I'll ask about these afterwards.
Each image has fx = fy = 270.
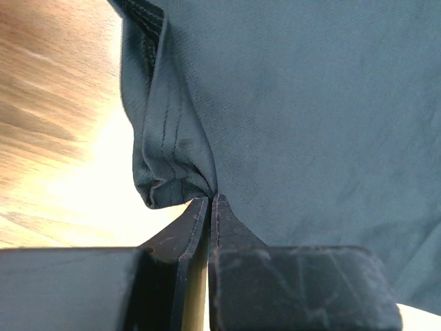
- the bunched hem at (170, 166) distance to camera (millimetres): 163
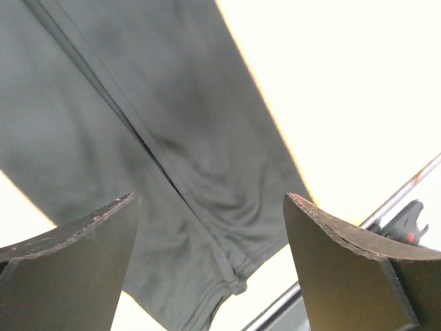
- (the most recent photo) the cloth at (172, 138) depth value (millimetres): 251
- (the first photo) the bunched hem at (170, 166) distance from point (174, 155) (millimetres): 8
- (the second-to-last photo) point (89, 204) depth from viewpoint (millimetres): 185
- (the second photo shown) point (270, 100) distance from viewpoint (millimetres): 290
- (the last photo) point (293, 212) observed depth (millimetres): 131
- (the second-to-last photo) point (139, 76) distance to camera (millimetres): 157
